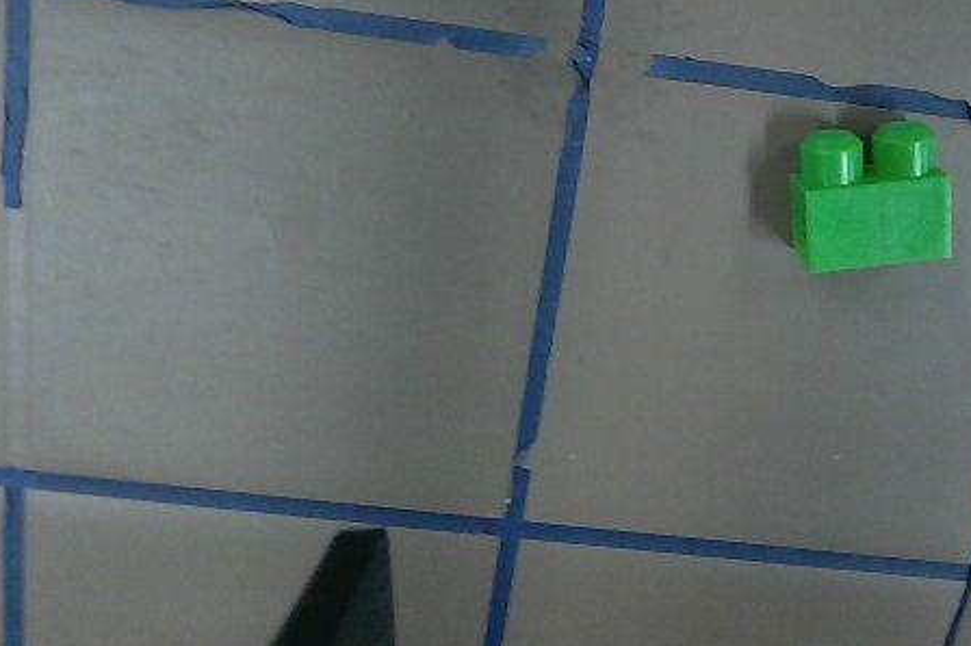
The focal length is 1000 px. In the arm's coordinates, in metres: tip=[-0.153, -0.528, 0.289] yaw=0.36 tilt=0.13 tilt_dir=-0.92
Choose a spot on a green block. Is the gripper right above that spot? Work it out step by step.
Green block: pixel (876, 202)
Going straight down, the gripper lands at: (620, 171)
Gap right in the picture ~ 0.108 m
Gap up in the picture ~ -0.010 m
Picture right, in the arm's axes = (cos(yaw), sin(yaw)) = (cos(0.36), sin(0.36)) = (0.936, 0.352)
Picture up, in the arm's axes = (-sin(yaw), cos(yaw)) = (-0.352, 0.936)
Move = gap right * picture right + gap up * picture up = 0.108 * (0.936, 0.352) + (-0.010) * (-0.352, 0.936) = (0.105, 0.029) m
Goal = tip + move = (-0.153, -0.528) + (0.105, 0.029) = (-0.048, -0.499) m
Distance to move = sqrt(0.105**2 + 0.029**2) = 0.109 m
Lined up (within 0.02 m)? 0.109 >= 0.02, so no
